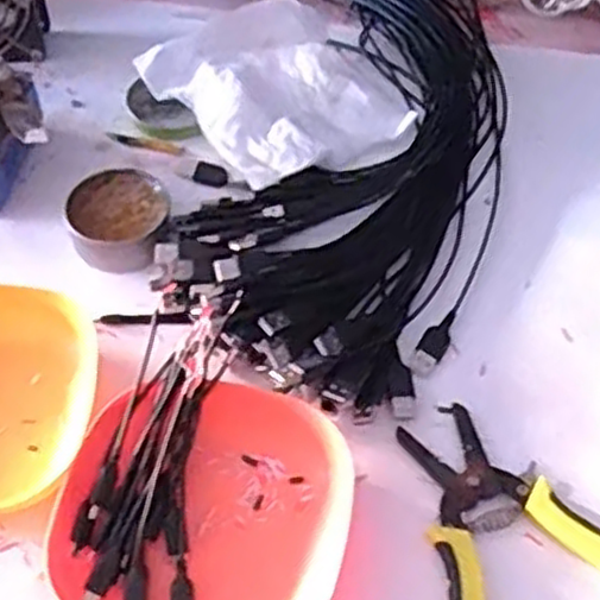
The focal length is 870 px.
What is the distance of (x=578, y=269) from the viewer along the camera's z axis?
0.55m

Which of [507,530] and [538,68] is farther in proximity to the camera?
[538,68]

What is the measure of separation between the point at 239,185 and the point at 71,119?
0.15 m

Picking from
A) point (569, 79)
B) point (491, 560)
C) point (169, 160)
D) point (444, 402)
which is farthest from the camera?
point (569, 79)

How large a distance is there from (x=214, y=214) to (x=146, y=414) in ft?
0.51

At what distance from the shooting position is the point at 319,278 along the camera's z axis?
1.679 feet

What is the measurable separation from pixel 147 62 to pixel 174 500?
33.1cm

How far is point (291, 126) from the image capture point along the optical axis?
1.923 feet

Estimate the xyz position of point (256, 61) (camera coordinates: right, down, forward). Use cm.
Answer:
(-3.2, -17.2, 63.5)

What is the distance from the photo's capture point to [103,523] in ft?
1.38

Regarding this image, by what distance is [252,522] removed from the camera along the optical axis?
1.433ft

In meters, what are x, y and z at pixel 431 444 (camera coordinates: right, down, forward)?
(0.071, 0.078, 0.461)

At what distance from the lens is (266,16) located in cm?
63.0

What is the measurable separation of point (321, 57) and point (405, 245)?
0.18 meters

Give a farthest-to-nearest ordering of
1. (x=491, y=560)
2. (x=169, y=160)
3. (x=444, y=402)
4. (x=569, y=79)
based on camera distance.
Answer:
(x=569, y=79) → (x=169, y=160) → (x=444, y=402) → (x=491, y=560)

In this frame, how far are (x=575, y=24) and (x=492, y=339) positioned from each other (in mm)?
318

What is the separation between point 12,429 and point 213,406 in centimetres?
11.3

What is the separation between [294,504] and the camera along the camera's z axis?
1.455ft

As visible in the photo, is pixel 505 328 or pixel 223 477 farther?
pixel 505 328

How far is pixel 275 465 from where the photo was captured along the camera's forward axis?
455 millimetres

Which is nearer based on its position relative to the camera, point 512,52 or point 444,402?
point 444,402

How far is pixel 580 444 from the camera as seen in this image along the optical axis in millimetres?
468

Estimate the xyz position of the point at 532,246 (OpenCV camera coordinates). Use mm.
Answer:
(148, -34, 555)
